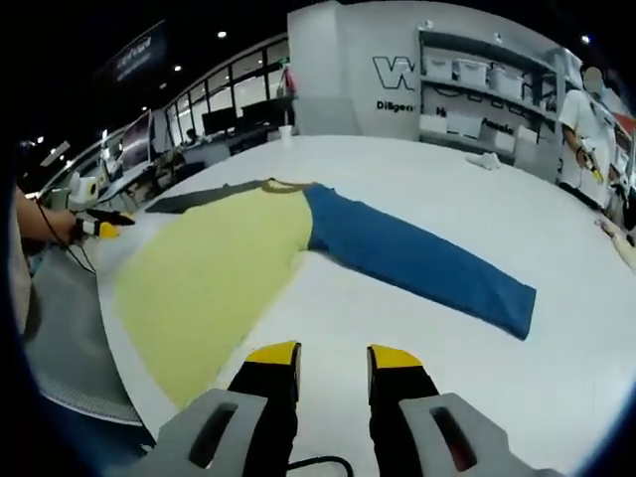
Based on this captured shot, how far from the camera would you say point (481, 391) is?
0.366 ft

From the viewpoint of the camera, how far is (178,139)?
3.955 m

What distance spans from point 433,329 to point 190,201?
594 mm

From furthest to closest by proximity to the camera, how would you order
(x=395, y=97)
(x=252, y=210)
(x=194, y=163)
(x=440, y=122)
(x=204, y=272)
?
(x=194, y=163) → (x=395, y=97) → (x=440, y=122) → (x=252, y=210) → (x=204, y=272)

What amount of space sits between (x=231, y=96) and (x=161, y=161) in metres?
2.039

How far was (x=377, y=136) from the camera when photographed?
7.705 ft

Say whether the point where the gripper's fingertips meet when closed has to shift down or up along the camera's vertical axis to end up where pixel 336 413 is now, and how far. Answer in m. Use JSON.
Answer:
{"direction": "down", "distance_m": 0.067}

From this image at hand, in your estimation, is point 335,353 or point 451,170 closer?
point 335,353

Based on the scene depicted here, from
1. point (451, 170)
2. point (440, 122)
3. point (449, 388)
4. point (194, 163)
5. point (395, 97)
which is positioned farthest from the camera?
point (194, 163)

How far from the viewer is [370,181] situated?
0.451 meters

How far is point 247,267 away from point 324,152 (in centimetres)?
59.1

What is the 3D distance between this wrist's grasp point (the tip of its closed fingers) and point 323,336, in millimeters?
57

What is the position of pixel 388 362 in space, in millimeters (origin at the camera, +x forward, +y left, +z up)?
(85, -27, -52)

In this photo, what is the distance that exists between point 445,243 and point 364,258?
0.121 metres

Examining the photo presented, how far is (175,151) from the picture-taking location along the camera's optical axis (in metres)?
3.330

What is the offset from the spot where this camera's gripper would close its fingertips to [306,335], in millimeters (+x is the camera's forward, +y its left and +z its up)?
(51, 32, -22)

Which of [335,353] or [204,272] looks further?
[204,272]

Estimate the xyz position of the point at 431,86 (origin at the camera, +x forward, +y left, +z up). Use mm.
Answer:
(1657, -1156, 1846)

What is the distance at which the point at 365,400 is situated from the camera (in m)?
0.128

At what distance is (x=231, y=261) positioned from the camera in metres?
0.264

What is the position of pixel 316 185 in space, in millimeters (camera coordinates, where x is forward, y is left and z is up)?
(433, 28, 135)

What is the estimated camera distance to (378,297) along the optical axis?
0.679 feet

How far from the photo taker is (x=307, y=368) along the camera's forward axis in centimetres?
15.4

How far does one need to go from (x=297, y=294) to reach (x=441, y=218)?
0.262m

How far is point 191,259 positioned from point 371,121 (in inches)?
104.77

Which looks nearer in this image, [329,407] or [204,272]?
[329,407]

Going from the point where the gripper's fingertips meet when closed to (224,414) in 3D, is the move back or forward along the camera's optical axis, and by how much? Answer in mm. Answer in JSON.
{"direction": "back", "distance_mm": 82}
